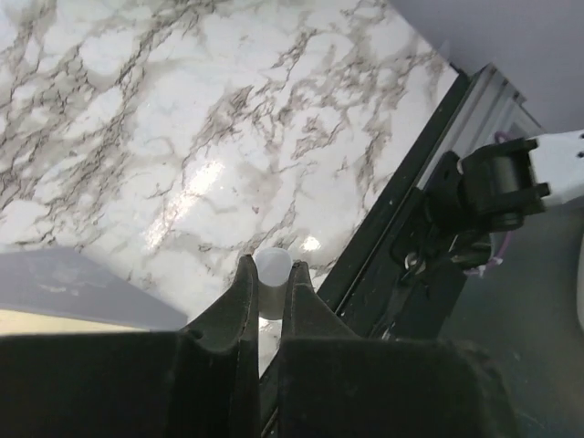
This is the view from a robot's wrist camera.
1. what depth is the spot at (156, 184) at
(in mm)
about 356 mm
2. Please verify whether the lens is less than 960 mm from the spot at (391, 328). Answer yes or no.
yes
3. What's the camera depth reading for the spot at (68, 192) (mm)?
about 325 mm
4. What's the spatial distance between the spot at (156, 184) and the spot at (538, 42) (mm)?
about 587 mm
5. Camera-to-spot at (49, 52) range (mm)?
about 349 mm
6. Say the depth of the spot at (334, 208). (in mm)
about 428 mm
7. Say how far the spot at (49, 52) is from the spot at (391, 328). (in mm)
about 463 mm
